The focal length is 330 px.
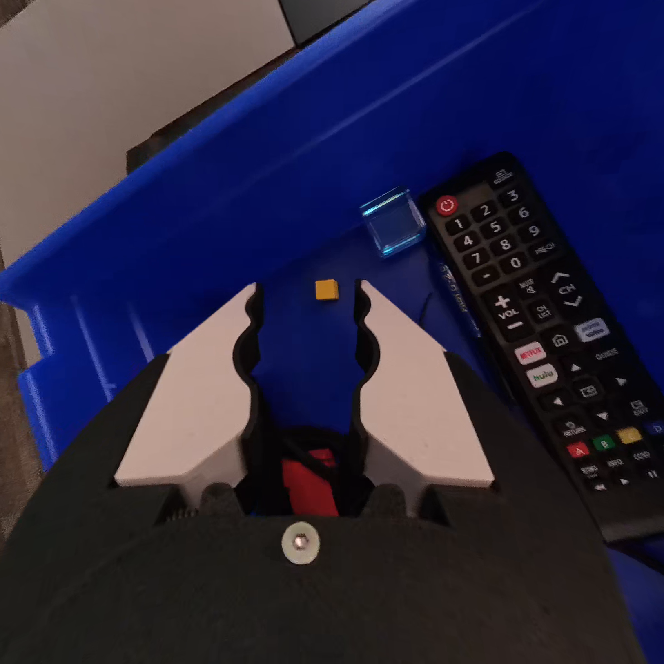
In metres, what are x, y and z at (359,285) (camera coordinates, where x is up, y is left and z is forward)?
(0.019, -0.010, 0.128)

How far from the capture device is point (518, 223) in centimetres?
14.5

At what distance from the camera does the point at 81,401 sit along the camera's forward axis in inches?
4.59

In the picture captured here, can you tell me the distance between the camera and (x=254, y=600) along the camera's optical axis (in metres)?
0.046

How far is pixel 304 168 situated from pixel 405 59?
0.044m

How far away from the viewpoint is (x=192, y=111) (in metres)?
0.203

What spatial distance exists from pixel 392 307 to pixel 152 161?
0.088 m

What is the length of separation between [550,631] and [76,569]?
6.7cm

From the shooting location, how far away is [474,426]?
0.076 meters

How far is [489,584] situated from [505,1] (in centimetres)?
13.2

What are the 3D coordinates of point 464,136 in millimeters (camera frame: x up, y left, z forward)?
(83, -55, 137)

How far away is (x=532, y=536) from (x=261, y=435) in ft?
0.457

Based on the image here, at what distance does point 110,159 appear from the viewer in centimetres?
21.8

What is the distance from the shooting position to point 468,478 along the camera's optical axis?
0.066m

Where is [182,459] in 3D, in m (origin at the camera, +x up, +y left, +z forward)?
(-0.025, 0.030, 0.066)

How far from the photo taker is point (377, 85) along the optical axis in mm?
97

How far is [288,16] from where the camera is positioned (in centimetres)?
18.8

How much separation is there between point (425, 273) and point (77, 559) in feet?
0.540
